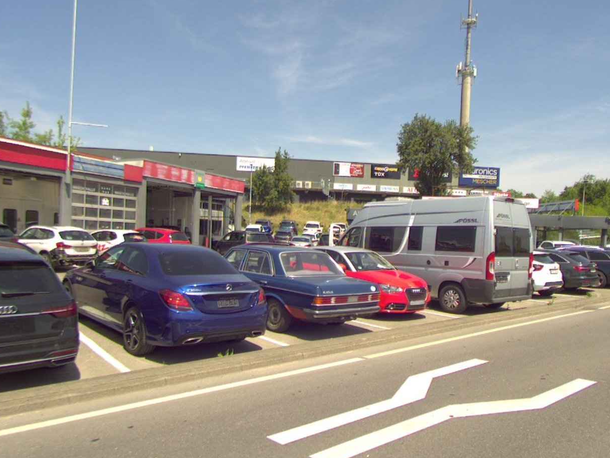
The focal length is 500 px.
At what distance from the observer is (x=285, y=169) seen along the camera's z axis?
69573mm

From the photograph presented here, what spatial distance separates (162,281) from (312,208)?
6398 cm

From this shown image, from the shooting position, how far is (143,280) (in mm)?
6620

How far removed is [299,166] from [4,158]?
6177 cm

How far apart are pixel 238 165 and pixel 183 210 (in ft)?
141

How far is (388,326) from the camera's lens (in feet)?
31.4

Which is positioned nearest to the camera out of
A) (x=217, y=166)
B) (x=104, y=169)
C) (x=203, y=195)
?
(x=104, y=169)

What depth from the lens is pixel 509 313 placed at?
10.8 meters

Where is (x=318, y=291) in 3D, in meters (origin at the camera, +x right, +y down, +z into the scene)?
(0.21, 0.95, 7.91)

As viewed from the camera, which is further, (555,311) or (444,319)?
(555,311)

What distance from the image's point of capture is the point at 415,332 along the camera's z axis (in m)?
8.33

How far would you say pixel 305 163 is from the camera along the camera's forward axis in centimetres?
7987

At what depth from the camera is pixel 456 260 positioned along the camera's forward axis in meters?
11.6

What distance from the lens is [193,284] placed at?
629 centimetres

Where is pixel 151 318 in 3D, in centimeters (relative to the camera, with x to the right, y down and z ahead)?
(-198, 111, 630)

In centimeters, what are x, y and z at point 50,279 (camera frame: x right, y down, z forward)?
(-275, 52, 527)

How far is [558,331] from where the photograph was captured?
907cm

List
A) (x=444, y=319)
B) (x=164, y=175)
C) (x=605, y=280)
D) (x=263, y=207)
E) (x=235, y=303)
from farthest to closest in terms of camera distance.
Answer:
(x=263, y=207) → (x=164, y=175) → (x=605, y=280) → (x=444, y=319) → (x=235, y=303)

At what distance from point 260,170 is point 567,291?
53.7 m

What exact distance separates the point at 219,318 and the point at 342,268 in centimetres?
364

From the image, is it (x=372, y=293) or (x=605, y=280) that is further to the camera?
(x=605, y=280)

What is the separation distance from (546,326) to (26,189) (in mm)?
25842

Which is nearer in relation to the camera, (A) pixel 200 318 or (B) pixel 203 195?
(A) pixel 200 318
